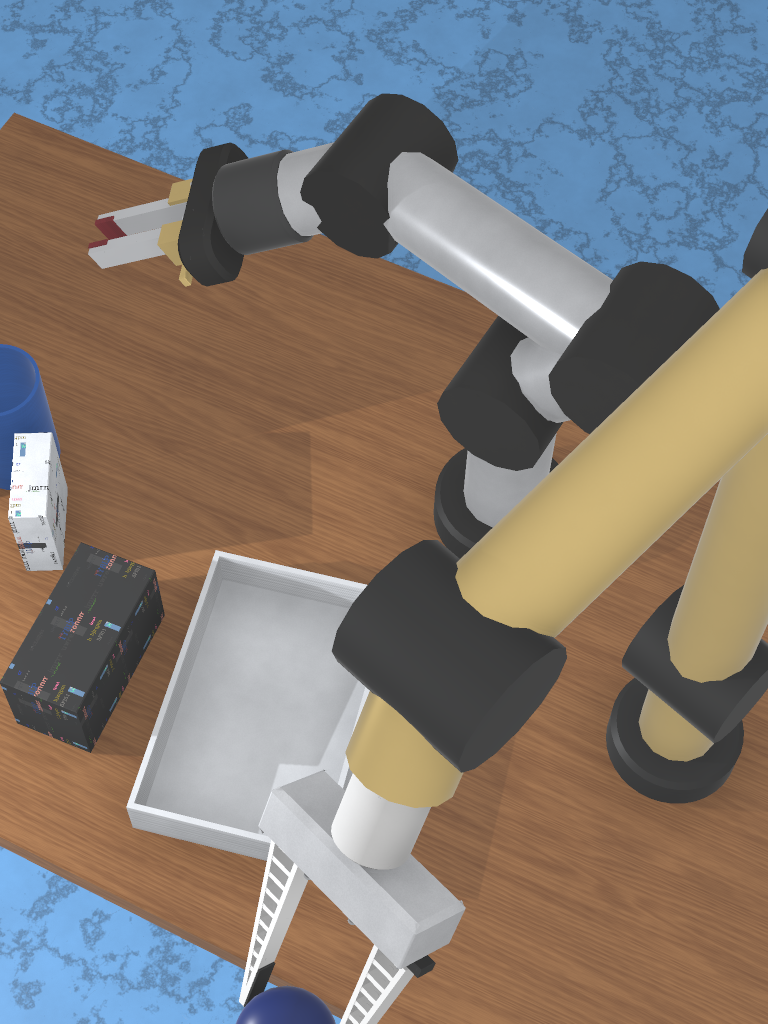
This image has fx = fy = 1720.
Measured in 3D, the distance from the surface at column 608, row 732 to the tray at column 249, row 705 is 1 ft.
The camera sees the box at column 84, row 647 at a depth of 4 ft.
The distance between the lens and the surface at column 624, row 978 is 4 ft.
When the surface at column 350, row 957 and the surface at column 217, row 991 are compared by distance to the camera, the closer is the surface at column 350, row 957.
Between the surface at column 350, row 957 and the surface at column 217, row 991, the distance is 2 ft.
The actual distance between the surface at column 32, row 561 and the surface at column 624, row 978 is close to 2 ft.
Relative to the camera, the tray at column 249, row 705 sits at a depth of 4 ft.
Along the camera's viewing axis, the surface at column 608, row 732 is 4 ft out.
